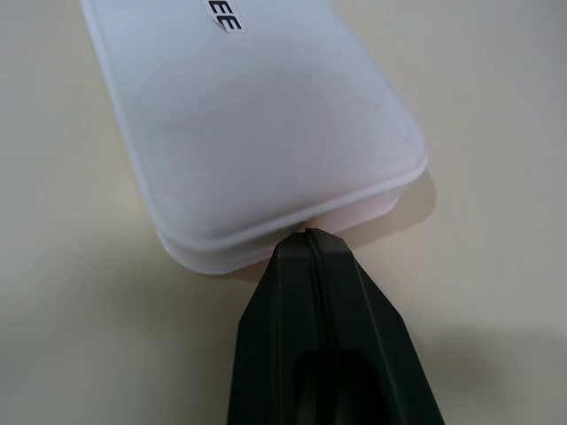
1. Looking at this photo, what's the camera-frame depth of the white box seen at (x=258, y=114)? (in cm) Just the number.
9.5
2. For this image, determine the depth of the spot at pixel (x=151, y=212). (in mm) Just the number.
83
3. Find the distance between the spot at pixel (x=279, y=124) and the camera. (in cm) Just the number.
9.4
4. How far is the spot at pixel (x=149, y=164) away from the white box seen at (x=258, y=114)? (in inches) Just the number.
1.2
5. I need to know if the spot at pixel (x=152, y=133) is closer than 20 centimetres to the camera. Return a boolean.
true
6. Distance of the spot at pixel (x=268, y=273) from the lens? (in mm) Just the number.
72
